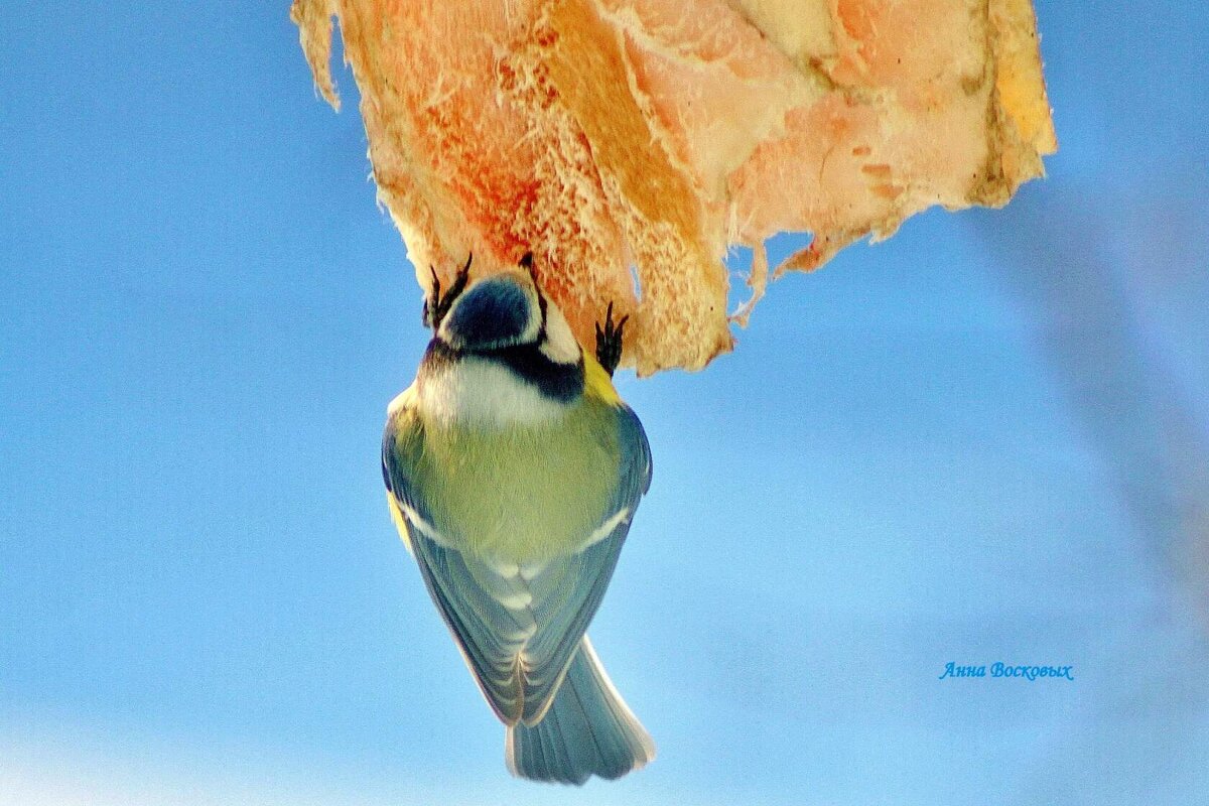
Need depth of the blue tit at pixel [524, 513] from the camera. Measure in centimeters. 31.4
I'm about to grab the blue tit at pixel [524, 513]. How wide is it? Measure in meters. 0.053
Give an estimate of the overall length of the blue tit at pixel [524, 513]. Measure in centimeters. 10.8
